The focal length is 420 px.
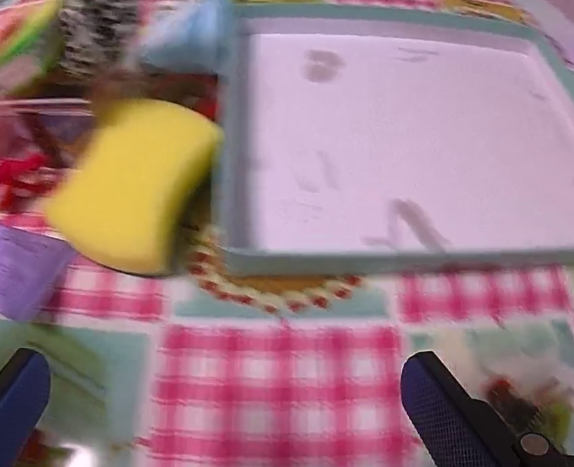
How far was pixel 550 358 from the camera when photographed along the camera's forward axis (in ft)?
0.67

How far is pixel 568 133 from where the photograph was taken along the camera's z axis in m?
0.29

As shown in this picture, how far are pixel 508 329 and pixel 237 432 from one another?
0.16 metres

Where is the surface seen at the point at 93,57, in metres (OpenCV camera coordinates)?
(-0.102, -0.096, 0.197)

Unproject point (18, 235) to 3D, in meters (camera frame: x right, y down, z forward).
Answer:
(-0.155, 0.002, 0.211)

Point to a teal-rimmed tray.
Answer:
(427, 252)

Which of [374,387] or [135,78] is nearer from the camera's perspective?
[374,387]

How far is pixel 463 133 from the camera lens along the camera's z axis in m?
0.28

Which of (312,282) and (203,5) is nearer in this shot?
(312,282)

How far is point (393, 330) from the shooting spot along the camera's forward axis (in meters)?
0.21

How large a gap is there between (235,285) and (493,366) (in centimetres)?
14.8

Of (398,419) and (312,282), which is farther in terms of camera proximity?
(312,282)

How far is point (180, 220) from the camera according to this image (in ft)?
0.80

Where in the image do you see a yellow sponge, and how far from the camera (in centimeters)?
(139, 184), 21.3 centimeters

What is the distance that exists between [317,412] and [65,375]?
0.13 metres

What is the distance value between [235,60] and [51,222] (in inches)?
7.37

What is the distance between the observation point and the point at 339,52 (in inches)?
12.78

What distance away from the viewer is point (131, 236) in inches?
7.96

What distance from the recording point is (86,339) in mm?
197
